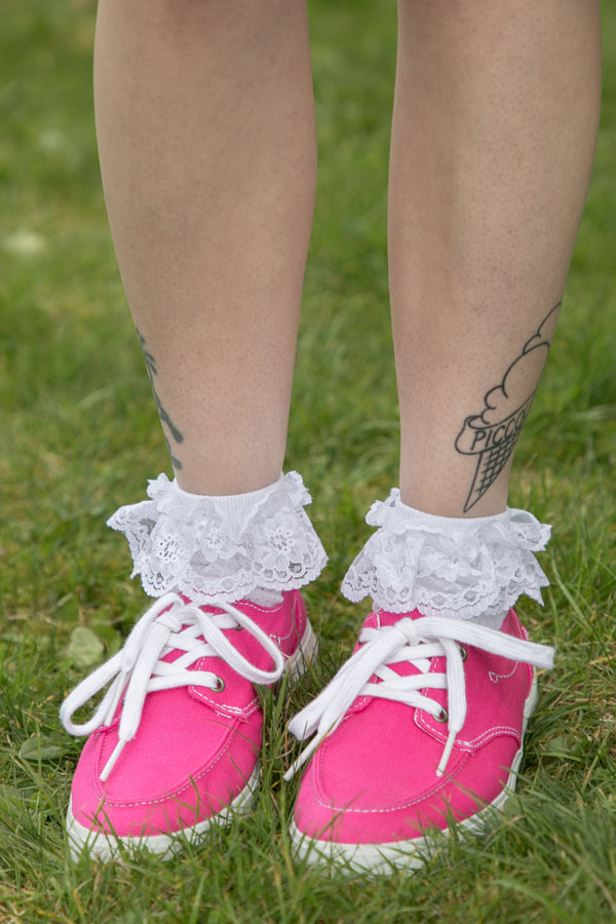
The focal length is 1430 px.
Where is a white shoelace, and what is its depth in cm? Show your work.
Position in the image: (408, 688)
Edge pixels: (289, 725), (545, 645)
Size in the image = √((545 − 289)² + (725 − 645)²) = 268 px
True size ≈ 12.8 cm
Depth = focal length × true size / size in the image = 1430 × 12.8 / 268 = 68.3 cm
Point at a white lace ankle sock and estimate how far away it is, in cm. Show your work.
Position in the image: (222, 541)
Edge pixels: (107, 523), (322, 547)
Size in the image = √((322 − 107)² + (547 − 523)²) = 216 px
True size ≈ 10.6 cm
Depth = focal length × true size / size in the image = 1430 × 10.6 / 216 = 70.2 cm
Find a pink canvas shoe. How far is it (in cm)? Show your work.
Position in the image: (423, 689)
Edge pixels: (361, 868), (485, 516)
Size in the image = √((485 − 361)² + (868 − 516)²) = 373 px
True size ≈ 17.7 cm
Depth = focal length × true size / size in the image = 1430 × 17.7 / 373 = 67.9 cm
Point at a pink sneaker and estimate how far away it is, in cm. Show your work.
Position in the image: (180, 722)
Edge pixels: (77, 855), (293, 590)
Size in the image = √((293 − 77)² + (855 − 590)²) = 342 px
True size ≈ 16.3 cm
Depth = focal length × true size / size in the image = 1430 × 16.3 / 342 = 68.2 cm
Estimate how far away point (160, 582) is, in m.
0.71
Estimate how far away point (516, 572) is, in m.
0.70
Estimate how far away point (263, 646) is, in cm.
71.0
